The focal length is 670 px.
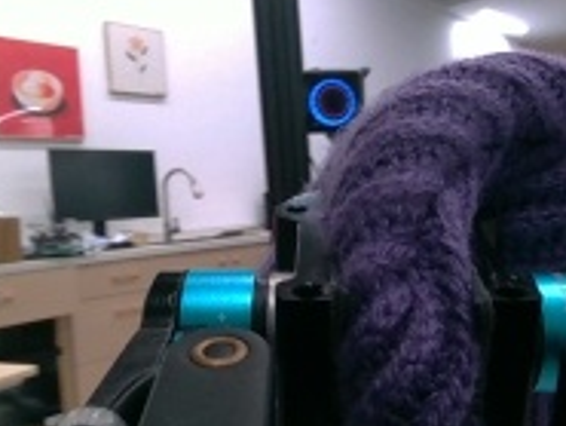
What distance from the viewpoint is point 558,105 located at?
9.6 cm

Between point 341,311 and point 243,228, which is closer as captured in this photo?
point 341,311

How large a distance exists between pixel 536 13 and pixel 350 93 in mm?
5873

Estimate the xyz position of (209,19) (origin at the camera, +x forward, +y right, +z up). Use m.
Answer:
(4.322, -0.467, 1.242)

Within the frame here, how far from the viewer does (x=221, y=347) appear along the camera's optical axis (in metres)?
0.077

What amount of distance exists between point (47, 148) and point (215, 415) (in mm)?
3625

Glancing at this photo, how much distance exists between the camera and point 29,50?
135.65 inches

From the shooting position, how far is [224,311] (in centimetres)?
8.8

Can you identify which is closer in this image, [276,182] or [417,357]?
[417,357]

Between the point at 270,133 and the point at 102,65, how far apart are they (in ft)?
8.064

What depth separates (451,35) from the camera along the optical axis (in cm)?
663.2

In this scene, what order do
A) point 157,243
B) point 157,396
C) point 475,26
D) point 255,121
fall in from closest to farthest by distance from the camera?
point 157,396 → point 157,243 → point 255,121 → point 475,26

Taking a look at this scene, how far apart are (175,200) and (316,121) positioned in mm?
2755

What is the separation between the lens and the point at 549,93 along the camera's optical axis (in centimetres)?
9.5

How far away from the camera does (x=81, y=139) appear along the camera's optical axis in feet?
11.864

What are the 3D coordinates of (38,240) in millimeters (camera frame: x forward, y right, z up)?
(3011, -1085, -123)

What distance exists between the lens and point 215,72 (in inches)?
170.29
